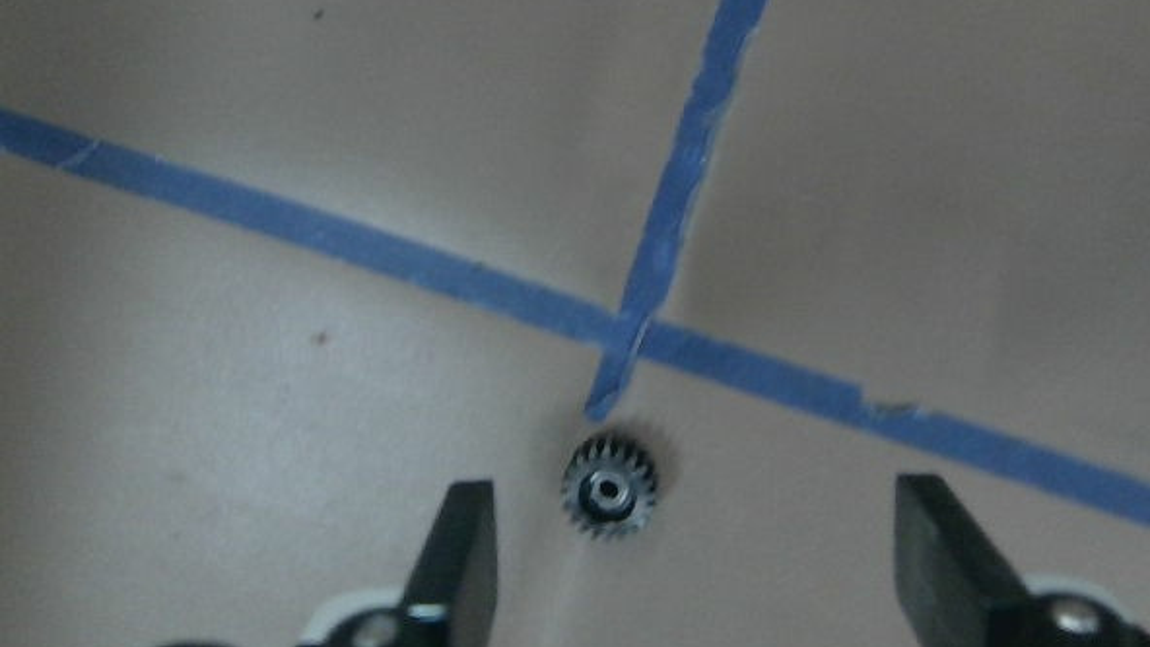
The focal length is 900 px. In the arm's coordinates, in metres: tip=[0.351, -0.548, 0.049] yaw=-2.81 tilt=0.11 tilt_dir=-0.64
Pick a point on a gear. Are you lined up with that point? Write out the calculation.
Gear: pixel (610, 473)
Where the gripper would land: (691, 430)
Gap right in the picture ~ -0.019 m
Gap up in the picture ~ -0.010 m
Picture right, in the arm's axes = (cos(yaw), sin(yaw)) = (cos(-2.81), sin(-2.81)) = (-0.946, -0.326)
Picture up, in the arm's axes = (-sin(yaw), cos(yaw)) = (0.326, -0.946)
Move = gap right * picture right + gap up * picture up = -0.019 * (-0.946, -0.326) + (-0.010) * (0.326, -0.946) = (0.015, 0.016) m
Target = tip + move = (0.351, -0.548) + (0.015, 0.016) = (0.366, -0.532) m
Length of the move = sqrt(0.015**2 + 0.016**2) = 0.022 m
Lined up (within 0.02 m)? 0.022 >= 0.02, so no
